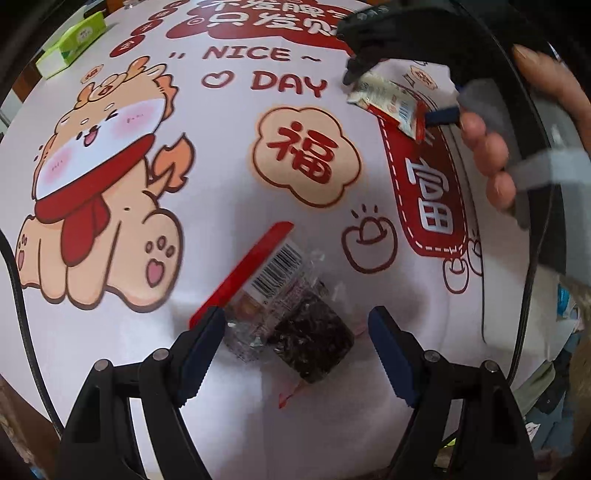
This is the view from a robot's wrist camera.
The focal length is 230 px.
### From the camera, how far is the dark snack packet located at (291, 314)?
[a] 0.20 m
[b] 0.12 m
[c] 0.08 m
[b]

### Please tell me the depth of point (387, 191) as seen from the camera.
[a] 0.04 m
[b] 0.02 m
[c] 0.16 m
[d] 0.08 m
[c]

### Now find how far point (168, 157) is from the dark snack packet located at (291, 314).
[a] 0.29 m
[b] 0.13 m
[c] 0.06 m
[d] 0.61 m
[b]

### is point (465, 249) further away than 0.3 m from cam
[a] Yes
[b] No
[b]

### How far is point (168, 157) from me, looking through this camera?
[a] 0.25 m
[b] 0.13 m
[b]

